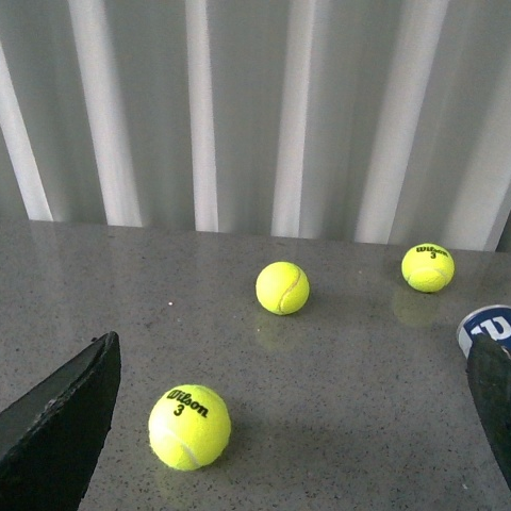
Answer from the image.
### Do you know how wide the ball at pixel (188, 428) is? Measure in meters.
0.067 m

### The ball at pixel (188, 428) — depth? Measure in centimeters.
32.7 cm

